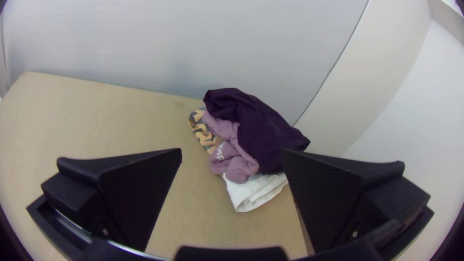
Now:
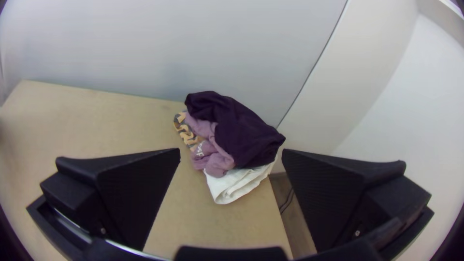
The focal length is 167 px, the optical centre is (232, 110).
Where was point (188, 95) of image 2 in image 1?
[208, 91]
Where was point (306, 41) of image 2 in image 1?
[326, 41]
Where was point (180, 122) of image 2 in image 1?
[196, 120]
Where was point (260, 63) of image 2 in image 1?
[280, 61]
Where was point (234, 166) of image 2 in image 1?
[258, 172]
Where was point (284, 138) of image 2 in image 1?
[309, 142]
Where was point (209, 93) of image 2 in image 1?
[231, 90]
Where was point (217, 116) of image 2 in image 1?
[240, 116]
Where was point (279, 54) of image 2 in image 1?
[300, 53]
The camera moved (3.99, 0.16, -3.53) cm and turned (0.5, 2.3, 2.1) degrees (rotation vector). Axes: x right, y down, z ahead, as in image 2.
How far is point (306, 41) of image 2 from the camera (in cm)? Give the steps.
In image 1: (326, 41)
Lens distortion: too large to triangulate
Estimated depth ≈ 59.8 cm
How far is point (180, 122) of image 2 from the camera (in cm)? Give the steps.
In image 1: (196, 120)
Lens distortion: small
Without the rotation = (196, 120) rotated by (-0.5, -2.3, -2.1) degrees = (189, 123)
Disparity in x = 189 - 180 = 9 px, too small to triangulate
Estimated depth ≈ 45.1 cm
